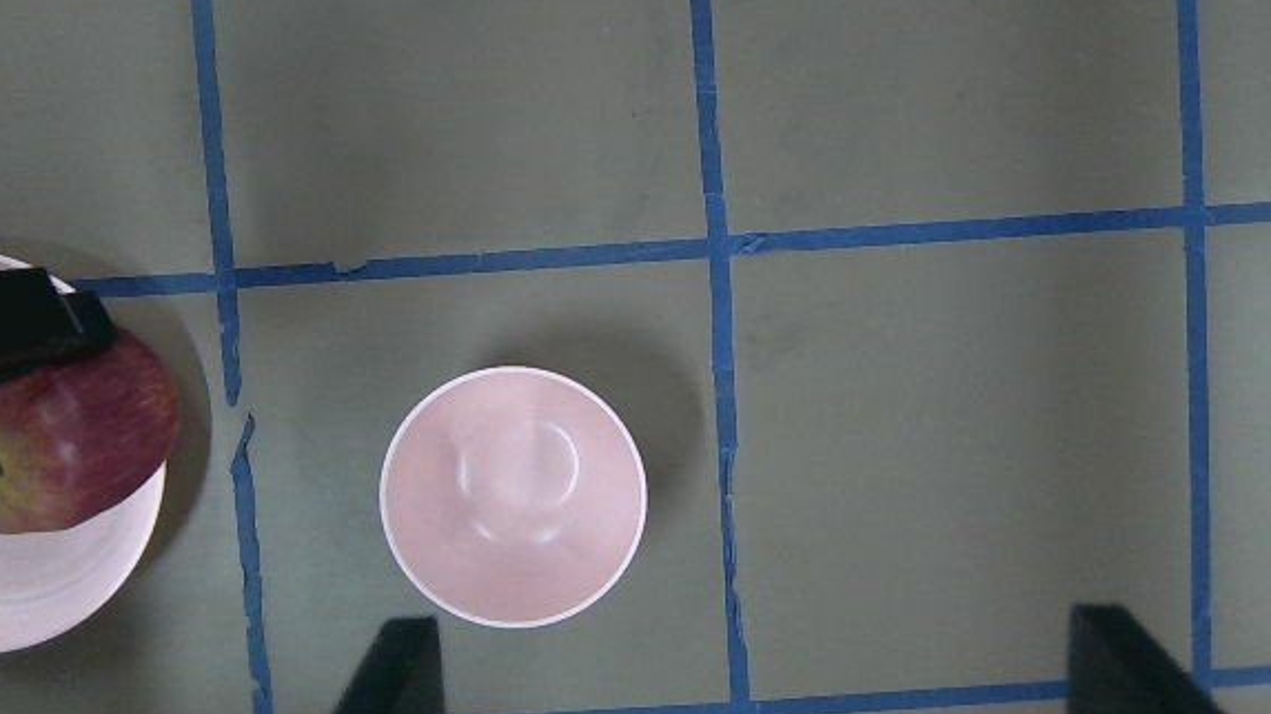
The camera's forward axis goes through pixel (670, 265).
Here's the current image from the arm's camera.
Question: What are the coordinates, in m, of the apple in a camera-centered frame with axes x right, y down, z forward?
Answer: (-0.262, 0.076, 0.444)

